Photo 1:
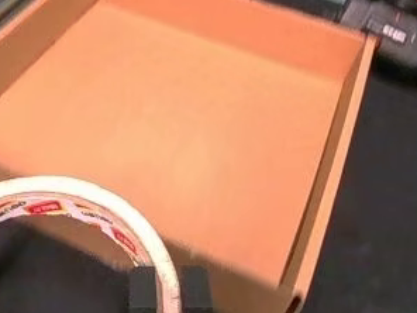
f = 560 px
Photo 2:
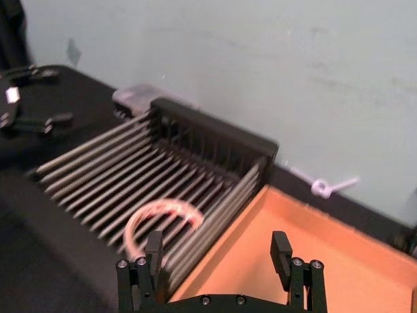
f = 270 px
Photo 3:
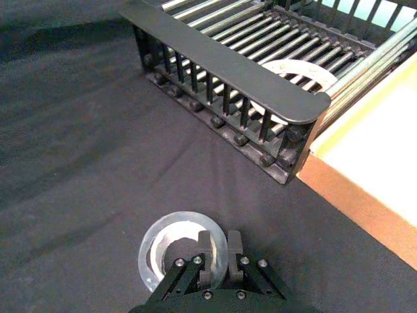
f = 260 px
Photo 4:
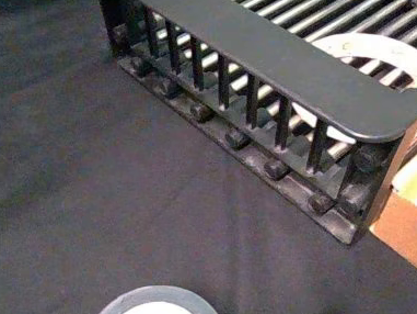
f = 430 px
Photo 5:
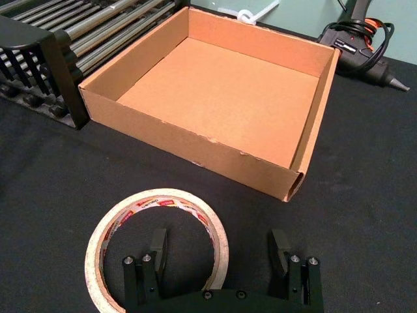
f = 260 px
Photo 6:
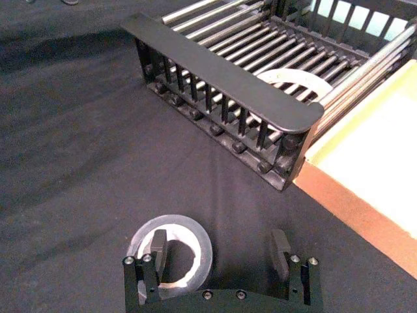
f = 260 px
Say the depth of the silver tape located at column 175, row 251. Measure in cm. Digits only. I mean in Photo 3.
18.8
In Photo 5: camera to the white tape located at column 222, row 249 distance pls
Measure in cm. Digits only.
17.0
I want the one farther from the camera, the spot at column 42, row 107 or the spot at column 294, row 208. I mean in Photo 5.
spot at column 42, row 107
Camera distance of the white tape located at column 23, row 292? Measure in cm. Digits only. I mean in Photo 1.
24.5
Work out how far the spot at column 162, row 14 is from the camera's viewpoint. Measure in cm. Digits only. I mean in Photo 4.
21.1
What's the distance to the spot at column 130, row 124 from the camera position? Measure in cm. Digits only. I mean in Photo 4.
28.6
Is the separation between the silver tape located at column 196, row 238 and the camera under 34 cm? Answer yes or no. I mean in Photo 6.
Yes.
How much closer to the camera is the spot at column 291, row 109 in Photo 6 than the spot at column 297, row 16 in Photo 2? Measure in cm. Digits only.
17.8
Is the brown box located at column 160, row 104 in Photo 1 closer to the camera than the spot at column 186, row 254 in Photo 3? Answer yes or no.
No.
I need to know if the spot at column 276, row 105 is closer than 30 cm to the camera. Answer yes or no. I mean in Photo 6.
Yes.
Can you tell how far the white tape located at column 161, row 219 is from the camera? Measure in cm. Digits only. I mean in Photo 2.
34.7
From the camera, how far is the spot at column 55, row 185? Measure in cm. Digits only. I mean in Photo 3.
22.9
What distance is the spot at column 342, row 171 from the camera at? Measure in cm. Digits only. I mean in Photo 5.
22.8
